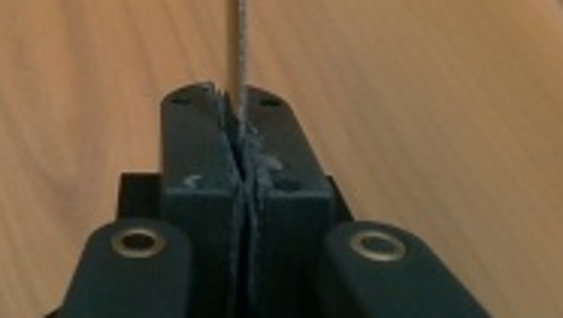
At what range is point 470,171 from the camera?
16.8cm

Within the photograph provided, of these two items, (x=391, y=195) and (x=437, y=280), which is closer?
(x=437, y=280)

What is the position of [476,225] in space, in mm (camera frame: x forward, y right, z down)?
(164, 43, 15)

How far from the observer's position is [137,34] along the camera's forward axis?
0.169 m

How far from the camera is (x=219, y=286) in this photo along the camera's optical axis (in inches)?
3.19

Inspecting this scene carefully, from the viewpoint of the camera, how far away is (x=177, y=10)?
0.173 m

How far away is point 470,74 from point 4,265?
12.4 centimetres

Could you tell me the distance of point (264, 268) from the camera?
0.264 ft

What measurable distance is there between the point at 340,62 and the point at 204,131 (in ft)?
0.291

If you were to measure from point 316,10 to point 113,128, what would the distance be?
6.3 centimetres

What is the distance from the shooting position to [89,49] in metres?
0.165

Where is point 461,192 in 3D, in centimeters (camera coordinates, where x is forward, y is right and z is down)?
(16.6, 4.1, 0.7)

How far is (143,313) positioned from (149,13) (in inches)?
4.90

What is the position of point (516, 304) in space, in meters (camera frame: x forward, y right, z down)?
(0.159, 0.049, 0.031)

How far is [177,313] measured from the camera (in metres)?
0.061

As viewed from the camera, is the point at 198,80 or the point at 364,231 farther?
the point at 198,80

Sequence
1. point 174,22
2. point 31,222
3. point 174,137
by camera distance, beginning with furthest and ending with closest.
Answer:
point 174,22 > point 31,222 > point 174,137

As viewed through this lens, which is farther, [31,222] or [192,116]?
[31,222]

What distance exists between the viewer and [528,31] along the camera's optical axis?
0.606 feet

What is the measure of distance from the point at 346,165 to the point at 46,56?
0.080 metres

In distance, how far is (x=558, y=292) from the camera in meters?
0.161

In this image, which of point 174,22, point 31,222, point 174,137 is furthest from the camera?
point 174,22
